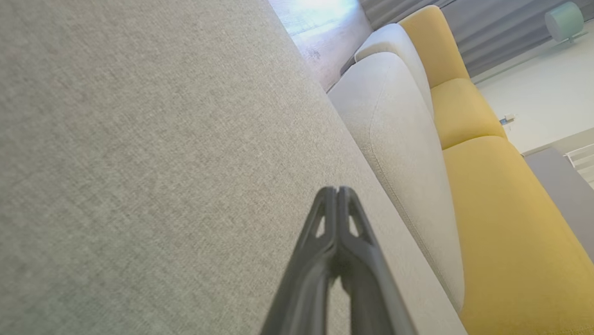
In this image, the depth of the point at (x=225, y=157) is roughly 18.5 centimetres.
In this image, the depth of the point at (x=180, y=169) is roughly 15.9 centimetres.
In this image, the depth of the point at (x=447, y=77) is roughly 250.4 centimetres.
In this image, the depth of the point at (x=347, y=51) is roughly 203.8 centimetres.
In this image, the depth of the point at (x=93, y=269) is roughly 11.8 centimetres.
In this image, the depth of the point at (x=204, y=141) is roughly 17.8 centimetres.
